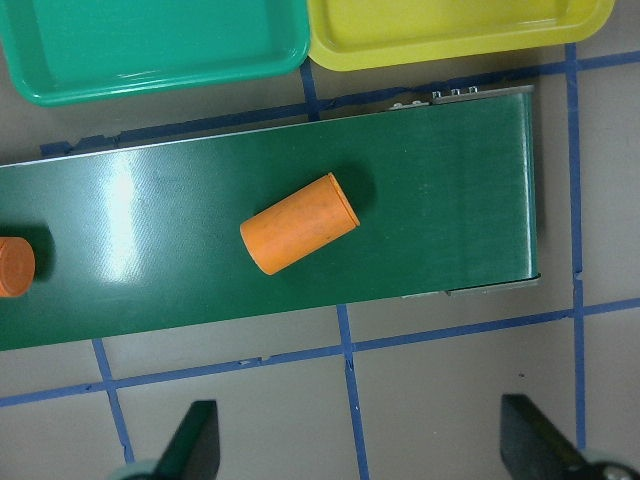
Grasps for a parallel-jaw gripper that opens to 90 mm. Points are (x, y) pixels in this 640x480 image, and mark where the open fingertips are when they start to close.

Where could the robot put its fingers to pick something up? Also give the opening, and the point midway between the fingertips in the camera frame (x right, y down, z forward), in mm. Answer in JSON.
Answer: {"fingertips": [[277, 185], [320, 259]], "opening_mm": 68, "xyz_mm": [-18, -13, 364]}

